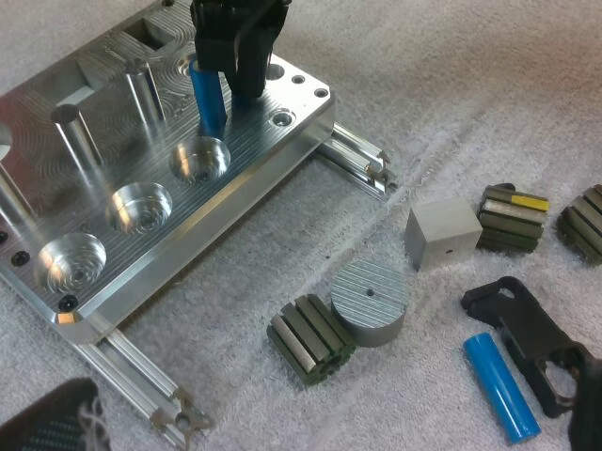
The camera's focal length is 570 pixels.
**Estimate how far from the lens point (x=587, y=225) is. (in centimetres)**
37.9 centimetres

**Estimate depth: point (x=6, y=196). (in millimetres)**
324 millimetres

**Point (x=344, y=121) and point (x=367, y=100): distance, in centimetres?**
3.2 centimetres

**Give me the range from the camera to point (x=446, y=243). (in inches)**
14.4 inches

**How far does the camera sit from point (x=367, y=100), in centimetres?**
47.9 centimetres

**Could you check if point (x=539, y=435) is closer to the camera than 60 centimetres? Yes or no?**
yes

